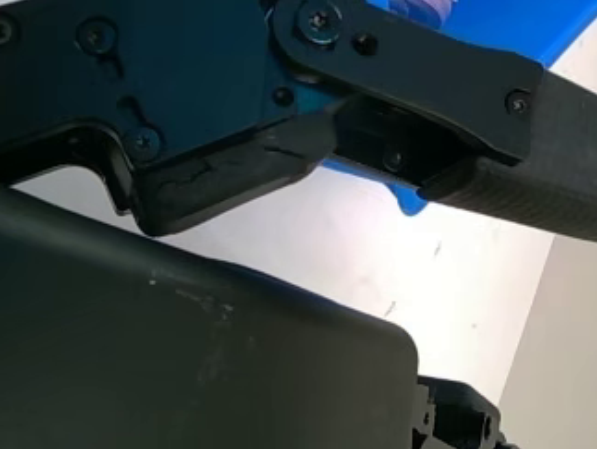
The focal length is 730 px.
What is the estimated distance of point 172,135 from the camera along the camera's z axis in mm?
75

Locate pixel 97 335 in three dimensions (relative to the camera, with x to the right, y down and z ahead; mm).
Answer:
(-17, 9, 64)

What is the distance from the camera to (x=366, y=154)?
93 millimetres

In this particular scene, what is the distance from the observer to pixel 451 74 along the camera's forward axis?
8.3 cm

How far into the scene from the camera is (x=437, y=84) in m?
0.083

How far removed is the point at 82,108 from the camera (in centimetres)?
7.3

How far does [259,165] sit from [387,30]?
0.021 m

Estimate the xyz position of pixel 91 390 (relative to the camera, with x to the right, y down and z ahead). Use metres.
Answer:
(-0.017, 0.014, 0.064)

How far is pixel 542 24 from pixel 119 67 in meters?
0.307

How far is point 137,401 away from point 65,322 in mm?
10

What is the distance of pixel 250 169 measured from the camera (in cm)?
8.1

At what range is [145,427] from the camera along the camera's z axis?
0.223 ft

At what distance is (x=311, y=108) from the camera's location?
0.264 feet

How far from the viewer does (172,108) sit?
0.076 metres

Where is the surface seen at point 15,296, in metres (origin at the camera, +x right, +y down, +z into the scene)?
(-0.022, 0.005, 0.060)

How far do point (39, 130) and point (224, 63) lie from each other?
20 mm
